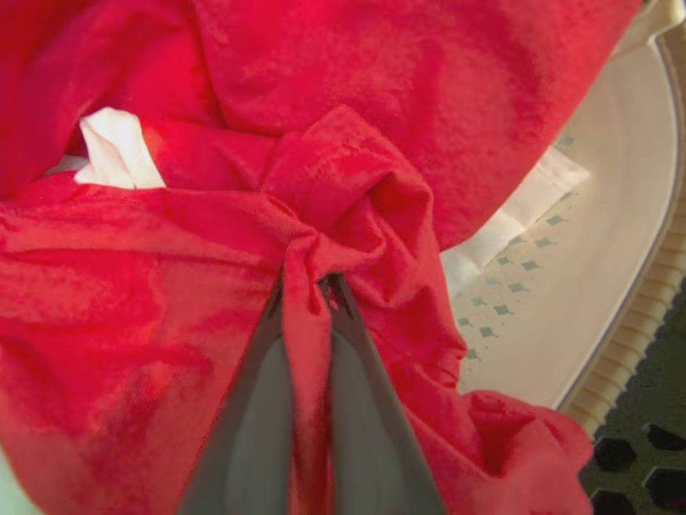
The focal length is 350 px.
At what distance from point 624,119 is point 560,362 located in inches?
4.19

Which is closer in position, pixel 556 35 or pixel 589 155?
pixel 556 35

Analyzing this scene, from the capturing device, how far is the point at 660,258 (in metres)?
0.14

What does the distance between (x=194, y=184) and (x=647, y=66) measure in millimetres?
183

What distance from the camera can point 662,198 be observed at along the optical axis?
0.15m

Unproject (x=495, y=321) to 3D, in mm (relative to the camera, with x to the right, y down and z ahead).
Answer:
(75, 31, 181)

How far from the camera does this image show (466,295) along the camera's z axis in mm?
206

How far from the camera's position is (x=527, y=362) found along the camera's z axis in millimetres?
156

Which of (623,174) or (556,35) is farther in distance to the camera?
(623,174)

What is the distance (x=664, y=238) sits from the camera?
0.463 ft

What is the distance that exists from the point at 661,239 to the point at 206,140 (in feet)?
0.59

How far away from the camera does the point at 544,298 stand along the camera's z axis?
168 mm

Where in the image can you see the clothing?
[143, 344]

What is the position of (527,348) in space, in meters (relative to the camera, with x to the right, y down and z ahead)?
(0.079, 0.039, 0.159)

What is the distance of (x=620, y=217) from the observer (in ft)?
0.52

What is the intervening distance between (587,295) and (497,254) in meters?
0.06

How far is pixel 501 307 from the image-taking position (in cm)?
18.3

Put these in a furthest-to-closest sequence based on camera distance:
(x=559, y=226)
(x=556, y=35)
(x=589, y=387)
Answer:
1. (x=559, y=226)
2. (x=589, y=387)
3. (x=556, y=35)
